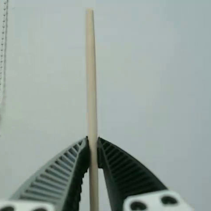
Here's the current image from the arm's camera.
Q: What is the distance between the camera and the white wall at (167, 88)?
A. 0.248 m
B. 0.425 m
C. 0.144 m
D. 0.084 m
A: B
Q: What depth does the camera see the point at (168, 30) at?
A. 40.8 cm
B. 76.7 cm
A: A
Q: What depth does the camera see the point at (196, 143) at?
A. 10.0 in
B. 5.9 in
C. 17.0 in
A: C
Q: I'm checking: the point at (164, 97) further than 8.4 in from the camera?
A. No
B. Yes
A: B
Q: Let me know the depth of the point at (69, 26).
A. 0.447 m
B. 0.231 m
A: A
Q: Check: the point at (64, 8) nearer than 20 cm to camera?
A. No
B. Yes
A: A
